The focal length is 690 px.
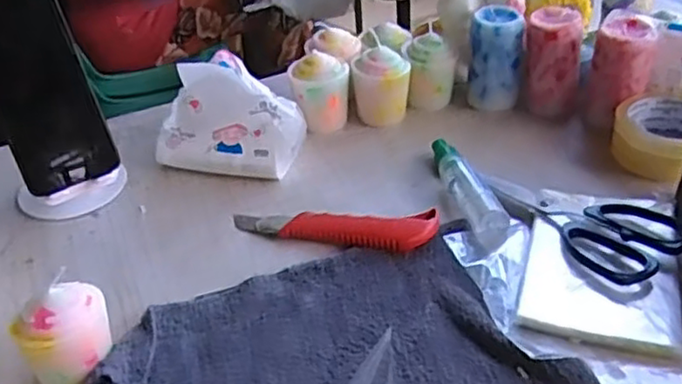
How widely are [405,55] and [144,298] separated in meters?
0.35

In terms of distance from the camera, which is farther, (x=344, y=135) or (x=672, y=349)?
(x=344, y=135)

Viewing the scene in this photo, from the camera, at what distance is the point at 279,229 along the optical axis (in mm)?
569

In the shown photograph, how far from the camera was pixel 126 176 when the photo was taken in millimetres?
647

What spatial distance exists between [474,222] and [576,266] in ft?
0.27

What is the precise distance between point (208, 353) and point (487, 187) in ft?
0.85

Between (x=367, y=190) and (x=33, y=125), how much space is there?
0.28 meters

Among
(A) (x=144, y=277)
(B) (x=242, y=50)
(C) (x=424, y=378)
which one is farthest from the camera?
(B) (x=242, y=50)

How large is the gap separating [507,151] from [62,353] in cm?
44.4

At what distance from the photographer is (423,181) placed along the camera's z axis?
626 millimetres

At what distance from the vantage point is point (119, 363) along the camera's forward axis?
454mm

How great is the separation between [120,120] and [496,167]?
40.2cm

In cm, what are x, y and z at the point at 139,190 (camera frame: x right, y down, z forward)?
(-18.5, -0.1, 63.3)

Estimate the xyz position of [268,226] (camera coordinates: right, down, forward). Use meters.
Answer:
(-0.061, 0.029, 0.580)

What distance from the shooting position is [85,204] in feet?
2.03

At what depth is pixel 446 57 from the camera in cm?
69.5

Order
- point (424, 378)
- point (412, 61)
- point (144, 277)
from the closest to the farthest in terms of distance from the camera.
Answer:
point (424, 378) < point (144, 277) < point (412, 61)

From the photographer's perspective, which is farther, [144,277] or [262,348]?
[144,277]

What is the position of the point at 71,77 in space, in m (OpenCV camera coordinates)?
(-0.220, -0.094, 0.566)

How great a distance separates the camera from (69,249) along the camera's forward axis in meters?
0.58

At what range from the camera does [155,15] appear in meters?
1.40

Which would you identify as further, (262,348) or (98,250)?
(98,250)

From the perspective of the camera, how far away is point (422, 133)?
0.70 m
